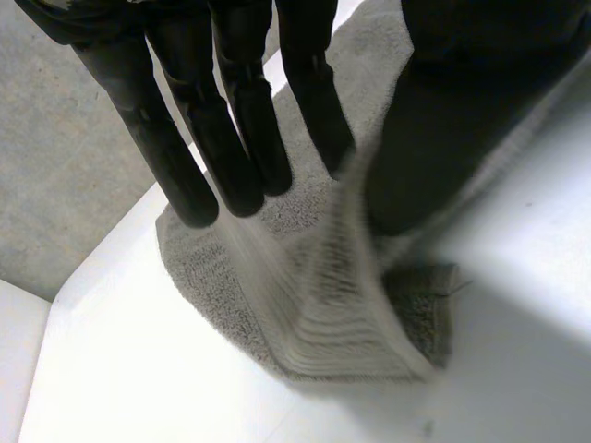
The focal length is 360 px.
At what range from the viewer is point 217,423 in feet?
0.69

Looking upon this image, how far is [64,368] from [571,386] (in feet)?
1.52

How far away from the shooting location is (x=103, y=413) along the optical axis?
294 millimetres

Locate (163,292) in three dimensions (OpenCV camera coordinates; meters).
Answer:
(-0.130, 0.066, 0.354)

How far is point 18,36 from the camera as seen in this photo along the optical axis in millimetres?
493

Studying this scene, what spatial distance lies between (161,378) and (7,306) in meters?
0.41

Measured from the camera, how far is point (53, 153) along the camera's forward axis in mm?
554

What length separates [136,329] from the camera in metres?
0.34

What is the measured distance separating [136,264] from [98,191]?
225 mm

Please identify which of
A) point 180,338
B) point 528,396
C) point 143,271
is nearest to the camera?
point 528,396

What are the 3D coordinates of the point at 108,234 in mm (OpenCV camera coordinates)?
(-325, 18, 624)

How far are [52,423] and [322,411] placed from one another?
31.2 cm

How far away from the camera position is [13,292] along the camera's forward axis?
561 millimetres

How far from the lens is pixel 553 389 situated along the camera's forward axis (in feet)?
0.42

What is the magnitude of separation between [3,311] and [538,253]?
64.3 centimetres

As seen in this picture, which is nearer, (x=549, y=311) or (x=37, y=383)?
(x=549, y=311)

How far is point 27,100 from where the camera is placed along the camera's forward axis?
51.9 centimetres

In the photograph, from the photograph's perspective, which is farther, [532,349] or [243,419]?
[243,419]

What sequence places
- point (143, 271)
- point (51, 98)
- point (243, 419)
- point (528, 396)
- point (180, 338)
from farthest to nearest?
point (51, 98) → point (143, 271) → point (180, 338) → point (243, 419) → point (528, 396)

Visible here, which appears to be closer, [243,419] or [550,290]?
[550,290]

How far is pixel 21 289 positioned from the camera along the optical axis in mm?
579

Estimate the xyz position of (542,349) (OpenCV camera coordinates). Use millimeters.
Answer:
(94, 48, 137)

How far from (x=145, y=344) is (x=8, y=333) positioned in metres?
0.31
